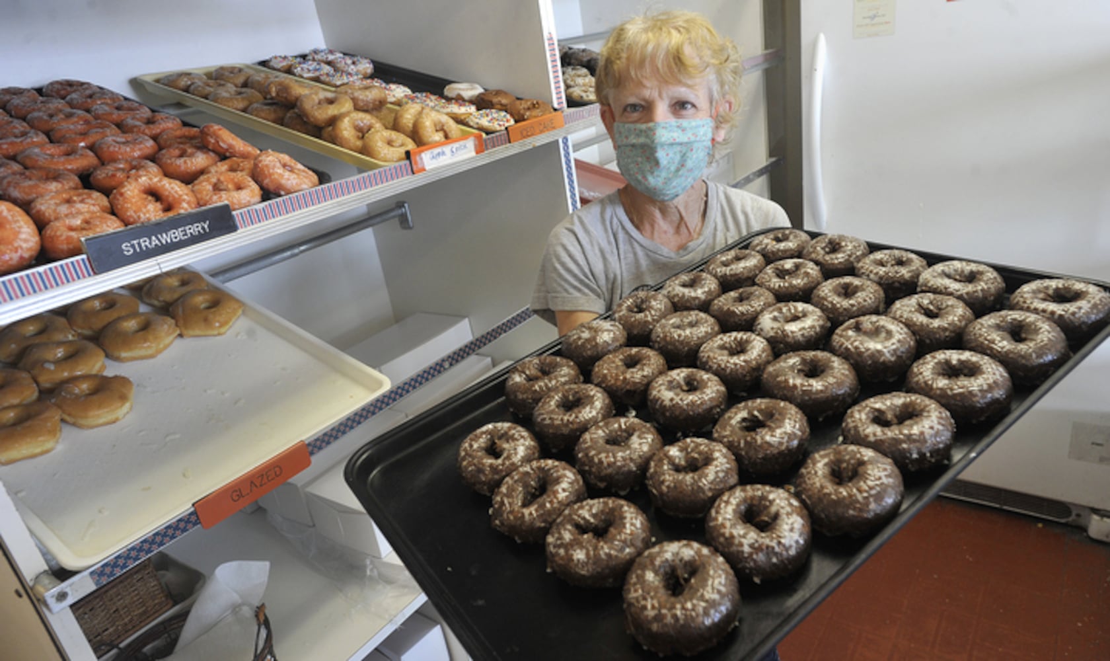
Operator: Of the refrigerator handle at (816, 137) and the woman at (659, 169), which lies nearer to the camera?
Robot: The woman.
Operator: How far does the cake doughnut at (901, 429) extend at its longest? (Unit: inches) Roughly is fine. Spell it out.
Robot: Three inches.
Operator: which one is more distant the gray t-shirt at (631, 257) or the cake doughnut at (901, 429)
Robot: The gray t-shirt.
